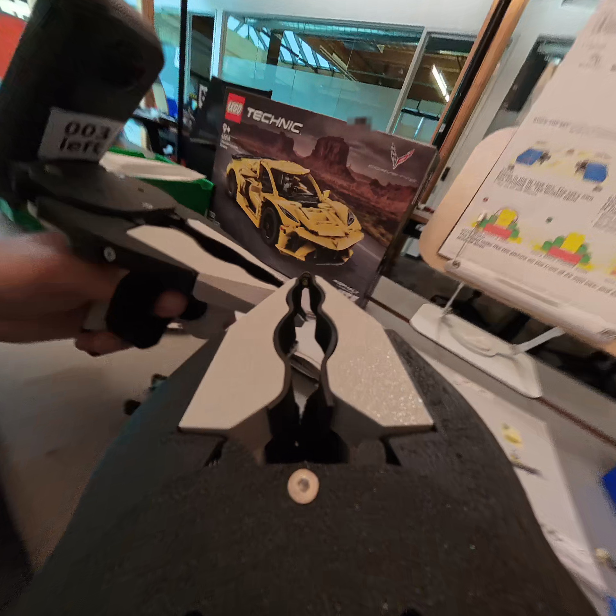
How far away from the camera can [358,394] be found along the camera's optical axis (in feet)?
0.236

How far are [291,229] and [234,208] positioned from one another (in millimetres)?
141

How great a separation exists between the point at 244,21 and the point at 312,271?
244.62 inches

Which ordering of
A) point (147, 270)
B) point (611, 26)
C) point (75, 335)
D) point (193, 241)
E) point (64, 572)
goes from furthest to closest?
point (611, 26)
point (75, 335)
point (193, 241)
point (147, 270)
point (64, 572)

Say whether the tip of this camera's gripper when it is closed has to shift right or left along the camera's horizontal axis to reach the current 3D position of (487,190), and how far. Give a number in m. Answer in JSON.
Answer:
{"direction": "right", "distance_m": 0.281}

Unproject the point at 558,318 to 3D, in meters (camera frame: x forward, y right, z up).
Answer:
(0.347, 0.336, -0.014)

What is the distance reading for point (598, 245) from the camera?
342 millimetres

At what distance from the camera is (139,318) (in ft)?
0.461

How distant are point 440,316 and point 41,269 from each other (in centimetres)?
59.9

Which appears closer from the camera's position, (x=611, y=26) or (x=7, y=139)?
(x=7, y=139)

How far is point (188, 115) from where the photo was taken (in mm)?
3491

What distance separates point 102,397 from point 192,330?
0.398 feet

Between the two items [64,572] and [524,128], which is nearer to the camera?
[64,572]

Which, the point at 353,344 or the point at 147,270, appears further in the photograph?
the point at 147,270

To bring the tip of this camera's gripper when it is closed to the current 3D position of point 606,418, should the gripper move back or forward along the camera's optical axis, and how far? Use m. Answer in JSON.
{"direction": "forward", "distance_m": 0.270}

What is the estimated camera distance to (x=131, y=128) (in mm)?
3180

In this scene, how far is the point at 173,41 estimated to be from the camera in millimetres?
4486

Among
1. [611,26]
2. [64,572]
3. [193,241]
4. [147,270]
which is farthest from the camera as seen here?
[611,26]

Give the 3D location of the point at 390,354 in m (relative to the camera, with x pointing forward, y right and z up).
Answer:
(0.085, 0.027, -0.015)

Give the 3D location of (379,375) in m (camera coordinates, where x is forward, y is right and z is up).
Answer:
(0.078, 0.022, -0.020)

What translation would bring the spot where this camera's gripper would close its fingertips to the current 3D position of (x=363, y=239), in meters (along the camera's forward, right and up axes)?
(0.256, 0.089, 0.093)

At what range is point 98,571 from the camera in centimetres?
4.0

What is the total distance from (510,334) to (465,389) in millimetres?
1762

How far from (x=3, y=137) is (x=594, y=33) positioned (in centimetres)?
67.9

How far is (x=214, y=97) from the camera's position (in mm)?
1439

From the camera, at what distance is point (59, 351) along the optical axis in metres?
0.234

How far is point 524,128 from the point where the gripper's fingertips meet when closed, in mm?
474
